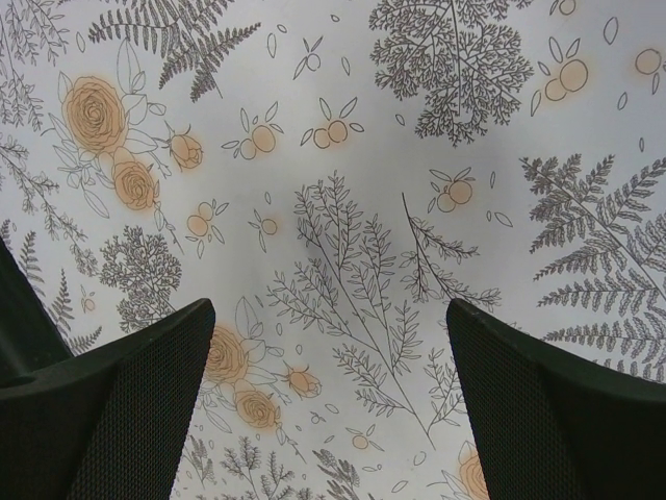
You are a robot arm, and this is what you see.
Question: I want to know how far point <329, 129> is from the camera. (in centimetres)
Answer: 18.6 cm

Question: I want to know how far point <70, 321> is from the camera. (in centimetres)
Answer: 26.7 cm

Question: I want to know how far point <258, 432> is from the camera. (in centimetres)
Answer: 25.1 cm

Question: I want to know how far point <135, 133> is from the camera. (in centimetres)
Answer: 21.3 cm

Question: I want to know how far point <93, 223> is from the camera. (in centimetres)
Answer: 23.8 cm

Question: I want to know how far point <253, 124> is from the camera. (in centimetres)
Answer: 19.5 cm

